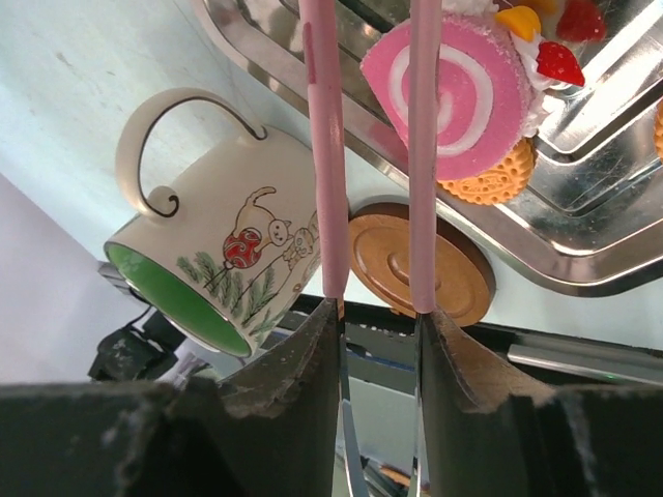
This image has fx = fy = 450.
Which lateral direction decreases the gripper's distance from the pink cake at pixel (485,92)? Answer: right
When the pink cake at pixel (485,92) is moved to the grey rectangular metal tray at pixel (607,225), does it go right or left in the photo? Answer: right
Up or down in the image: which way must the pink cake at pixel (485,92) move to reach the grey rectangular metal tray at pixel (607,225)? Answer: down
